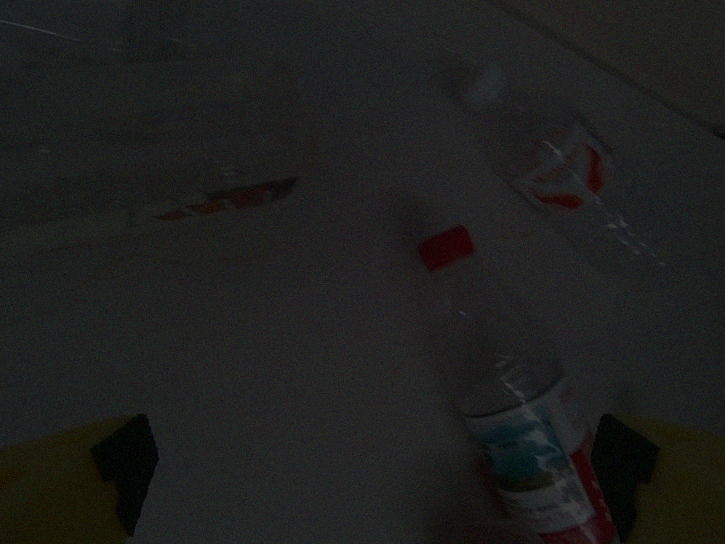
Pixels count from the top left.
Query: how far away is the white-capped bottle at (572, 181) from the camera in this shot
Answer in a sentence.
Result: The white-capped bottle at (572, 181) lies at roughly 315 millimetres from the camera.
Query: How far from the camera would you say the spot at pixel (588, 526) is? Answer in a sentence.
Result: Looking through the camera, the spot at pixel (588, 526) is about 234 millimetres away.
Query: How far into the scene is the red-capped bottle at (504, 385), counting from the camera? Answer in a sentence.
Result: The red-capped bottle at (504, 385) appears at a camera distance of 239 millimetres.
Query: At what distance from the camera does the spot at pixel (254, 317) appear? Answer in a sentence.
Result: Judging by eye, the spot at pixel (254, 317) is 231 millimetres from the camera.
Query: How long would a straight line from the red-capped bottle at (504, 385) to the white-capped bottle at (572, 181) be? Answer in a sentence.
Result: A straight line from the red-capped bottle at (504, 385) to the white-capped bottle at (572, 181) would be 163 millimetres long.
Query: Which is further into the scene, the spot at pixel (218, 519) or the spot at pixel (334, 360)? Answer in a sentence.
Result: For the spot at pixel (218, 519) versus the spot at pixel (334, 360), the deeper object is the spot at pixel (334, 360).
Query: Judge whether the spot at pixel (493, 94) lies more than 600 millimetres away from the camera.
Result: nope
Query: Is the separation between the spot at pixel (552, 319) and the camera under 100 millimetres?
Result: nope
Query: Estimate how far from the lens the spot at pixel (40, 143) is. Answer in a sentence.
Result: The spot at pixel (40, 143) appears at a camera distance of 188 millimetres.
